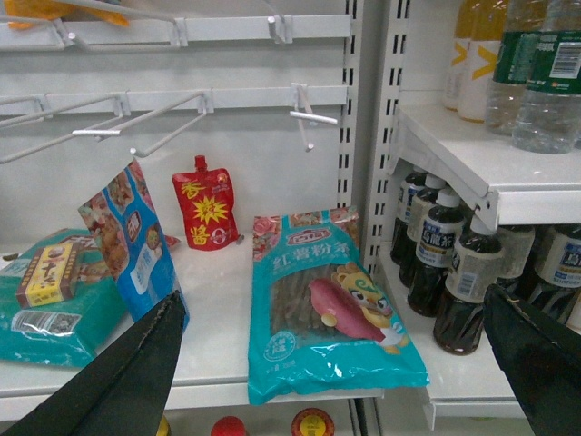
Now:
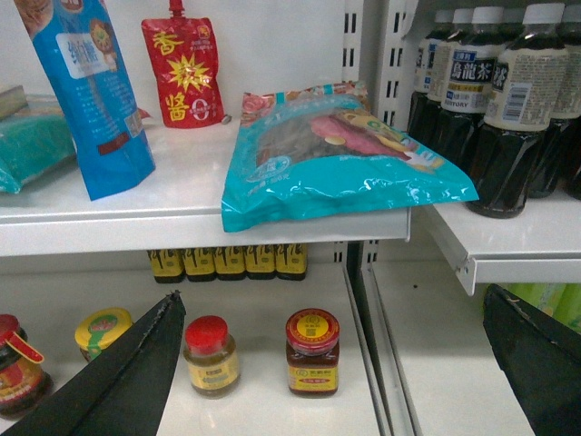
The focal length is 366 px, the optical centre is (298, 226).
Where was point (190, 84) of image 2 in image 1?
[210, 218]
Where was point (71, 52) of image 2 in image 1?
[139, 278]
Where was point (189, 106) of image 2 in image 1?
[209, 235]
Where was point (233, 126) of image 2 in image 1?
[246, 247]
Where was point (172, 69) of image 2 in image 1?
[196, 208]
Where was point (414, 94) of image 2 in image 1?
[397, 220]
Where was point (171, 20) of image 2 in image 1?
[196, 173]
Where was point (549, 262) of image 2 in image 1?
[490, 404]
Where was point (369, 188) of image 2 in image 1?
[352, 375]
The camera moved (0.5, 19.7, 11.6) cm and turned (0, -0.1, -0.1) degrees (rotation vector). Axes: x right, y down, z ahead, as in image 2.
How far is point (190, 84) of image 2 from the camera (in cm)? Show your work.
Same point in image 1: (210, 218)
Lens distortion: small
Corrected for the turn = (210, 218) rotated by (0, 0.1, 0.1) degrees = (211, 218)
Parallax in y = 218 − 84 = 134 px
Pixels from centre = 218 − 226 = -8 px
Depth = (focal length × move down − pixels from centre × move ahead) / parallax = (366 × 19.7 − (-8) × 11.6) / 134 = (7210.2 − (-92.8)) / 134 = 7303 / 134 = 54.5 cm
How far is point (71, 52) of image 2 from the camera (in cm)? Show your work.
Same point in image 1: (139, 278)
Lens distortion: small
Corrected for the turn = (139, 278) rotated by (0, 0.1, 0.1) degrees = (140, 278)
Parallax in y = 278 − 52 = 226 px
Pixels from centre = 278 − 226 = 52 px
Depth = (focal length × move down − pixels from centre × move ahead) / parallax = (366 × 19.7 − 52 × 11.6) / 226 = (7210.2 − 603.2) / 226 = 6607 / 226 = 29.2 cm
